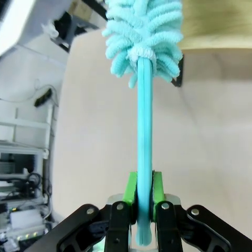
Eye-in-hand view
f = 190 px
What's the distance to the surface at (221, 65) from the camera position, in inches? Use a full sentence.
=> The distance from the camera to the surface at (221, 65) is 13.8 inches.
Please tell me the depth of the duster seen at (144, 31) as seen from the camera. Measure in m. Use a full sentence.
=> The duster seen at (144, 31) has a depth from the camera of 0.120 metres.
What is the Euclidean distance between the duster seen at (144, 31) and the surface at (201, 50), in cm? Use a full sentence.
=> The 3D distance between the duster seen at (144, 31) and the surface at (201, 50) comes to 13.8 centimetres.
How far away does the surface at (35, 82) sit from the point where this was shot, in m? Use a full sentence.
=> The camera is separated from the surface at (35, 82) by 2.345 metres.
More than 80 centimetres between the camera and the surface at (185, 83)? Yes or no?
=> No
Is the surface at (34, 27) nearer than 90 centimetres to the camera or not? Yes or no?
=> No
